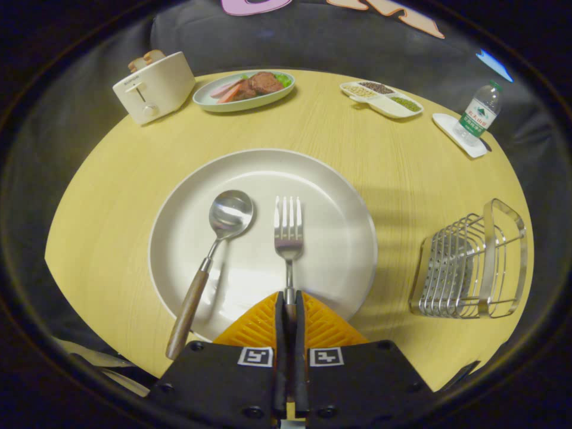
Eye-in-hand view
Locate a spoon and estimate the distance from the camera (cm). If something is missing from the image, reply absent.
<231, 211>, 19 cm

ok so the divided snack tray and pixel <229, 251>, which one is further away from the camera in this shot
If something is missing from the image, reply absent.
the divided snack tray

Depth to the large white plate at pixel <326, 196>, please. Roughly is fine. If something is missing from the image, reply absent.
20 cm

Is the metal fork less than 10 cm from the camera? If something is missing from the image, reply absent.
nope

